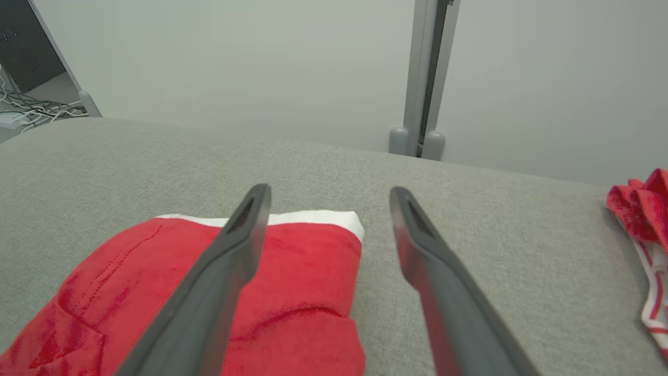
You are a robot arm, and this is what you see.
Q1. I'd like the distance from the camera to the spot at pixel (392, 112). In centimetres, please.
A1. About 60.9 centimetres from the camera.

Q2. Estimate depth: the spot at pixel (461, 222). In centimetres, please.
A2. I'd estimate 26.3 centimetres.

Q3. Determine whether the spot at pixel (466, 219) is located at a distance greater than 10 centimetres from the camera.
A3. yes

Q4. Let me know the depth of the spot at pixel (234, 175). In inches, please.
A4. 13.0 inches.

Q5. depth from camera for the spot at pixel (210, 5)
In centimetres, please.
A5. Roughly 58.6 centimetres.

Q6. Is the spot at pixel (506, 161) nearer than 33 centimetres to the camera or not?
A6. no

